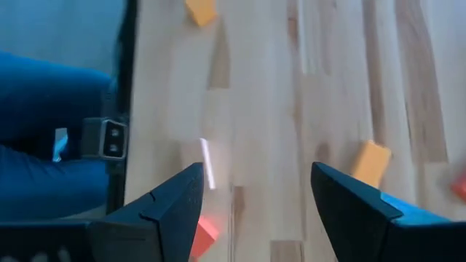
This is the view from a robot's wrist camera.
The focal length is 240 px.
Operator: Working up from the photo's lower edge, would the orange-yellow block at (374,156) be met later than the orange block at (201,15)?
A) no
B) yes
Robot: A)
Operator: The arm must reach the orange block at (201,15), starting from the orange-yellow block at (374,156); which direction across the image is that, right or left?
A) left
B) right
Robot: A)
Operator: Seen from the camera, is the motion left or right when the hand shifts sideways from where the orange block at (201,15) is to where the orange-yellow block at (374,156) is?
A) right
B) left
Robot: A)
